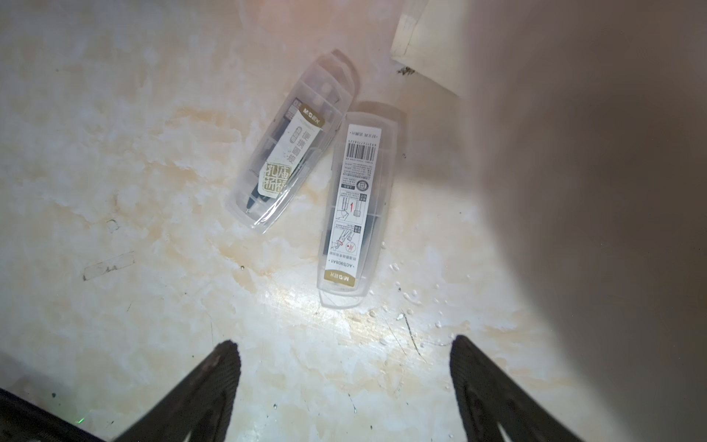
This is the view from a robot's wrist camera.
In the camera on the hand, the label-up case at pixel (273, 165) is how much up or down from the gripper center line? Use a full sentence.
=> In gripper coordinates, the vertical delta from the gripper's pointing axis to the label-up case at pixel (273, 165) is 3.4 centimeters up.
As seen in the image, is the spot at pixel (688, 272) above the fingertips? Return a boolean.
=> True.
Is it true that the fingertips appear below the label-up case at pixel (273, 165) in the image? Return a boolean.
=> True.
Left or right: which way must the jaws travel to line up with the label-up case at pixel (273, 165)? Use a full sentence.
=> Compared with the jaws, the label-up case at pixel (273, 165) is off to the left.
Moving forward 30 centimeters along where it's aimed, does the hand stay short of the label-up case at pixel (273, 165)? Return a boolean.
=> False
